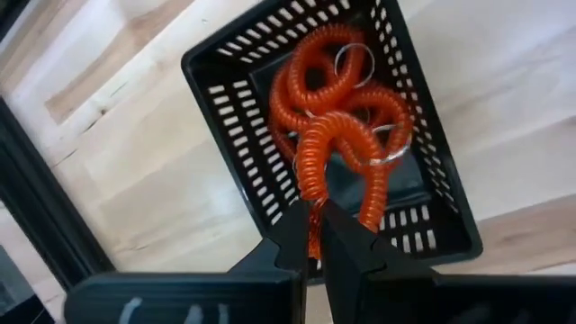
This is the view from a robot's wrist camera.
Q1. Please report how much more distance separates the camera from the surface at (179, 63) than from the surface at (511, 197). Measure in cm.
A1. 4.9 cm

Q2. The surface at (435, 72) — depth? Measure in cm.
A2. 17.3 cm

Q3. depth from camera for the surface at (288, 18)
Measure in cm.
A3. 15.7 cm

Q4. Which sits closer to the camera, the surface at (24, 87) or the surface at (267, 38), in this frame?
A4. the surface at (267, 38)

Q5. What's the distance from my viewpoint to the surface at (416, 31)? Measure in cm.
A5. 17.0 cm

